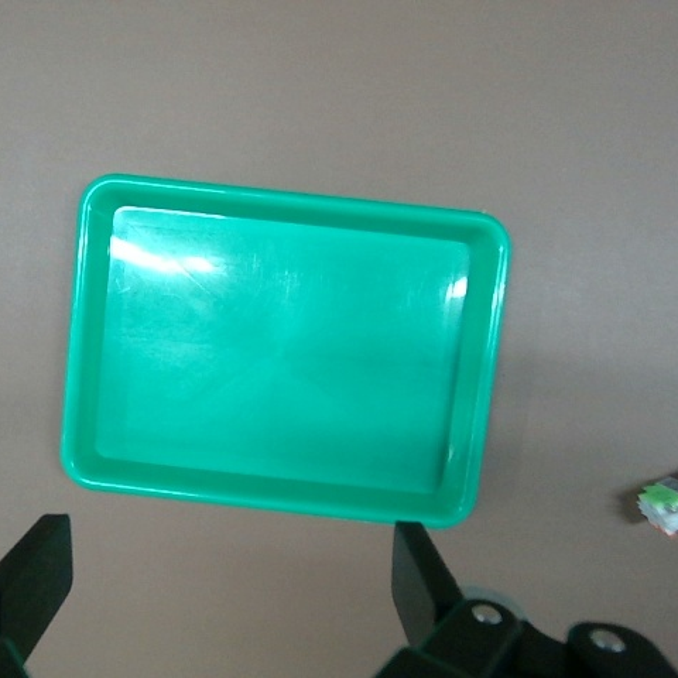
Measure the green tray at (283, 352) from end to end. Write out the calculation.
Physical size: about 33.6 cm
Endpoints: (71, 328), (491, 374)
Apparent size = sqrt((491 - 71)^2 + (374 - 328)^2) = 423 px
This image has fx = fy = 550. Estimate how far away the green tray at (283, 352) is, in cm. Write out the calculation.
Depth = focal length * physical size / apparent size = 550 * 33.6 / 423 = 43.7 cm
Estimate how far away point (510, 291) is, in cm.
45.0
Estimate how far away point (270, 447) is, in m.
0.464
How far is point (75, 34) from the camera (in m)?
0.437
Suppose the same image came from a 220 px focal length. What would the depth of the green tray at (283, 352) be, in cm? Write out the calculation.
Depth = focal length * physical size / apparent size = 220 * 33.6 / 423 = 17.5 cm
